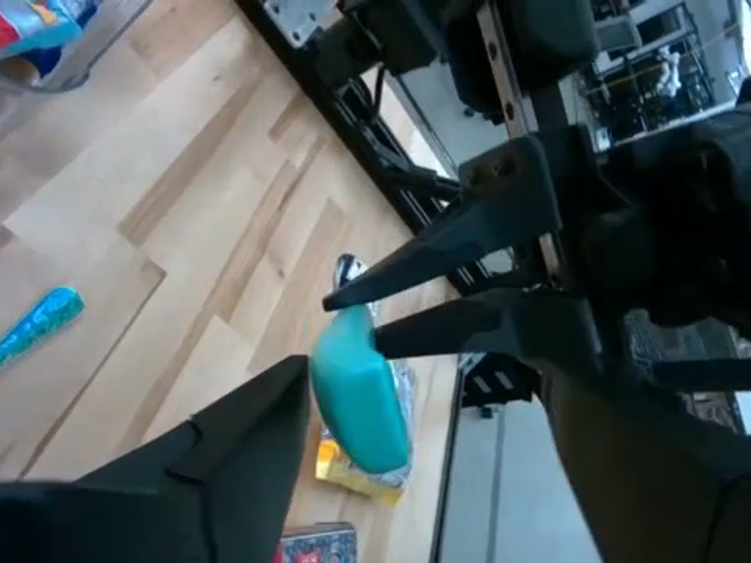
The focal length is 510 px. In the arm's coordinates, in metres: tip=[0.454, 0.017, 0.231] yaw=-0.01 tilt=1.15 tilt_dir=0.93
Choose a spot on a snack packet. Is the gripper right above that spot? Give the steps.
Snack packet: at (384, 487)
Spot straight below the gripper: (2, 468)
Gap right in the image ≈ 0.276 m
Gap up in the image ≈ 0.014 m (measured in the arm's xy plane; from this camera angle, the point appears below the landing spot)
Image right, in the arm's axes = (cos(yaw), sin(yaw)) = (cos(-0.01), sin(-0.01)) = (1.000, -0.010)
Image up, in the arm's axes = (-sin(yaw), cos(yaw)) = (0.010, 1.000)
Move = gap right · image right + gap up · image up = 0.276 · (1.000, -0.010) + 0.014 · (0.010, 1.000) = (0.276, 0.011) m
Target = tip + move = (0.454, 0.017) + (0.276, 0.011) = (0.730, 0.028) m
Length of the move = √(0.276² + 0.011²) = 0.276 m
Lined up (within 0.02 m)? 0.276 ≥ 0.02, so no
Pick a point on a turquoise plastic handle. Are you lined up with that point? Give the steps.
Turquoise plastic handle: at (359, 405)
Spot straight below the gripper: (2, 468)
Gap right in the image ≈ -0.008 m (measured in the arm's xy plane; from this camera angle, the point appears right of the landing spot)
Gap up in the image ≈ -0.006 m (measured in the arm's xy plane; from this camera angle, the point appears above the landing spot)
Image right, in the arm's axes = (cos(yaw), sin(yaw)) = (cos(-0.01), sin(-0.01)) = (1.000, -0.010)
Image up, in the arm's axes = (-sin(yaw), cos(yaw)) = (0.010, 1.000)
Move = gap right · image right + gap up · image up = -0.008 · (1.000, -0.010) + (-0.006) · (0.010, 1.000) = (-0.008, -0.006) m
Target = tip + move = (0.454, 0.017) + (-0.008, -0.006) = (0.446, 0.011) m
Length of the move = √((-0.008)² + (-0.006)²) = 0.010 m
Lined up (within 0.02 m)? 0.010 < 0.02, so yes
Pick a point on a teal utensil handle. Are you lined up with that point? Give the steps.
Teal utensil handle: at (60, 305)
Spot straight below the gripper: (2, 468)
Gap right in the image ≈ 0.000 m
Gap up in the image ≈ 0.085 m
Image right, in the arm's axes = (cos(yaw), sin(yaw)) = (cos(-0.01), sin(-0.01)) = (1.000, -0.010)
Image up, in the arm's axes = (-sin(yaw), cos(yaw)) = (0.010, 1.000)
Move = gap right · image right + gap up · image up = 0.000 · (1.000, -0.010) + 0.085 · (0.010, 1.000) = (0.001, 0.085) m
Target = tip + move = (0.454, 0.017) + (0.001, 0.085) = (0.455, 0.102) m
Length of the move = √(0.001² + 0.085²) = 0.085 m
Lined up (within 0.02 m)? 0.085 ≥ 0.02, so no
